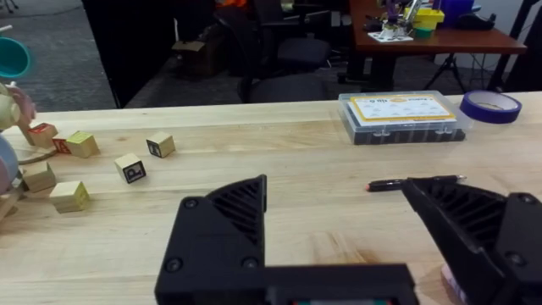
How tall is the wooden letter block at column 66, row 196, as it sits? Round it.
1 in
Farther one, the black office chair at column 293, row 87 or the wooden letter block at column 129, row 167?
The black office chair
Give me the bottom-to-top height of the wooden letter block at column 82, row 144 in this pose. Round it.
1 in
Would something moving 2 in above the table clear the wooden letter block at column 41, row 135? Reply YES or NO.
YES
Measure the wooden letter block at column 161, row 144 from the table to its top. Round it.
1 in
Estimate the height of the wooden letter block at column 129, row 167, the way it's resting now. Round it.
1 in
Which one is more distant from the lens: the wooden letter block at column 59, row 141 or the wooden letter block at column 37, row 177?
The wooden letter block at column 59, row 141
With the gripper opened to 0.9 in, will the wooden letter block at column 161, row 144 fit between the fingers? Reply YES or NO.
NO
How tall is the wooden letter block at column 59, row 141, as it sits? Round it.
1 in
